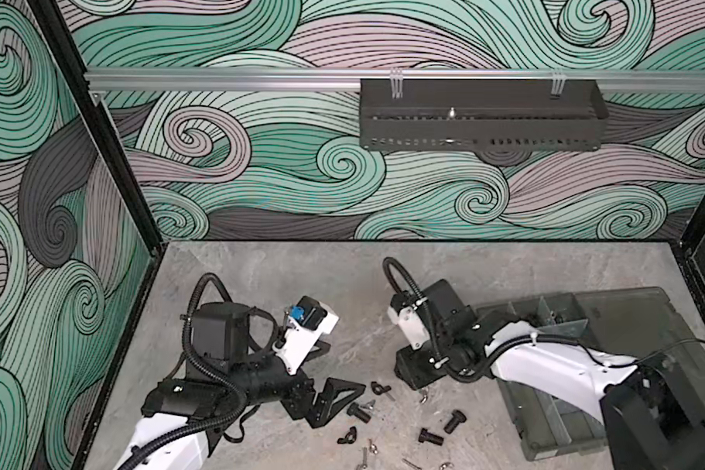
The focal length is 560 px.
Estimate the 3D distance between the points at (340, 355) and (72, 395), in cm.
46.8
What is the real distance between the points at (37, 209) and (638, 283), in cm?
110.9
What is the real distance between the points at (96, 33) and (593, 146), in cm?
83.7
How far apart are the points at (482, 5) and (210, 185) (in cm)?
63.3
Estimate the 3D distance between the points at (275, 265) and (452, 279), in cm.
37.7
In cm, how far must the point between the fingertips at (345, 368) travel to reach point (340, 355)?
26.7
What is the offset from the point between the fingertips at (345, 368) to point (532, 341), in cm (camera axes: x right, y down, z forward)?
22.7, -5.2, -14.8
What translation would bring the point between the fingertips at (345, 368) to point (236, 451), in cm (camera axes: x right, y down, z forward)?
-19.3, 15.8, 14.1
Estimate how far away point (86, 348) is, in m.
1.015
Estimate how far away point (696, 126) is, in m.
1.065
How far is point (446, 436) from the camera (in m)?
0.944
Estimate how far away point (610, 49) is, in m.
0.948
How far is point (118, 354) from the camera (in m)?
1.110
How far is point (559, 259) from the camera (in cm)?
121.4
